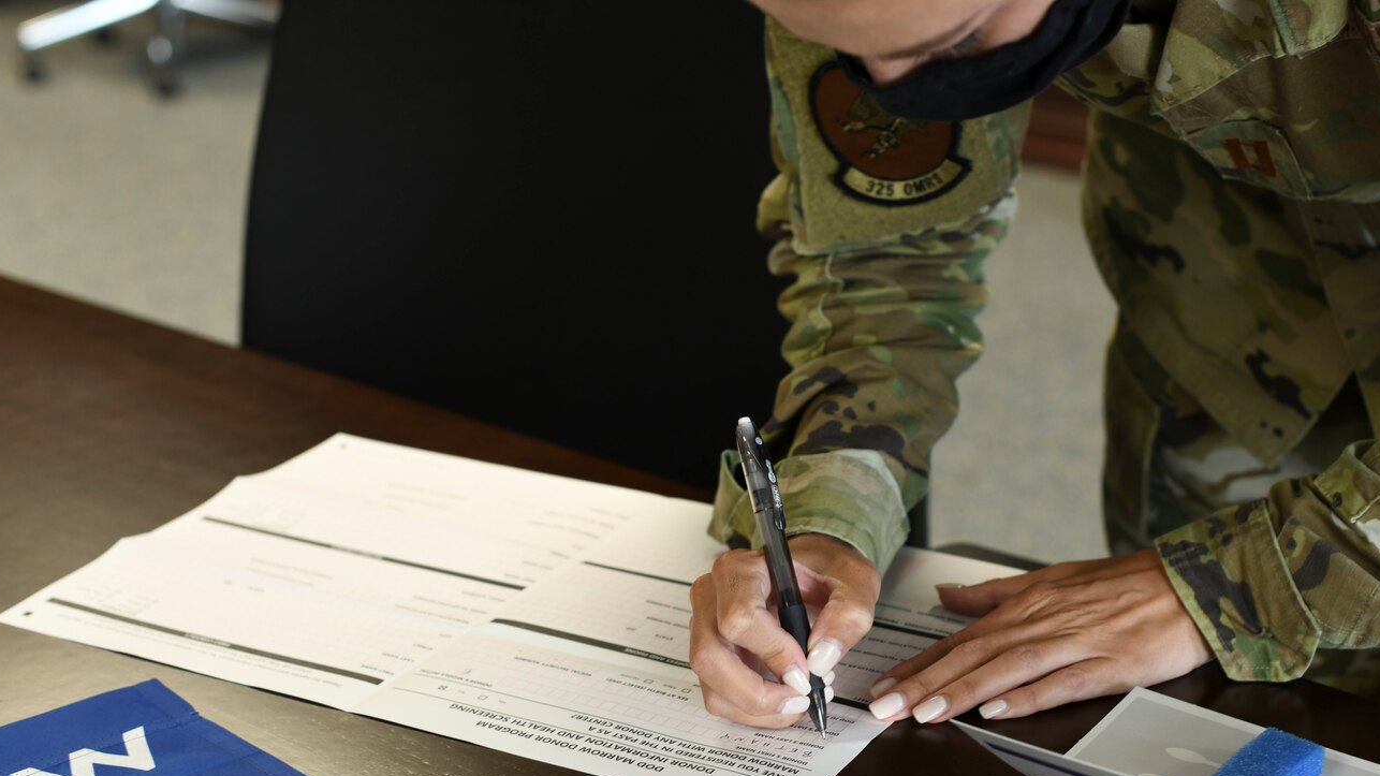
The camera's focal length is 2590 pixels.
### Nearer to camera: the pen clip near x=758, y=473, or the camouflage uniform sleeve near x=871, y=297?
pen clip

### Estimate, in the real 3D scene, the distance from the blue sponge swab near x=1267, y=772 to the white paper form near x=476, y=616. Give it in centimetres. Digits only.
34.7

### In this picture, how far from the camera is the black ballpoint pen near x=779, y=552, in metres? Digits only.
1.032

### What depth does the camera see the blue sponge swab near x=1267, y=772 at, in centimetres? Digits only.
94.7

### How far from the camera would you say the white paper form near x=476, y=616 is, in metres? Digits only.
1.100

